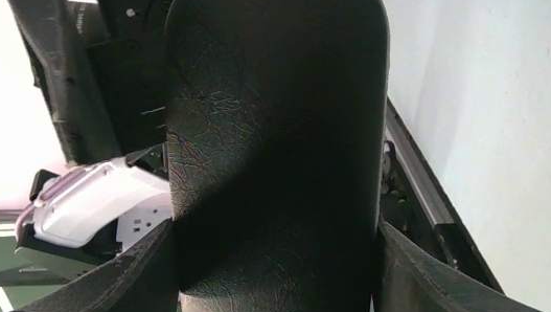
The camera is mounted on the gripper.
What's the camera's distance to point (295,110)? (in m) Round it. Depth: 0.11 metres.
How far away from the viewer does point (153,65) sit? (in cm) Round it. Its depth is about 20 centimetres.
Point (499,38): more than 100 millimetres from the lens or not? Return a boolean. true
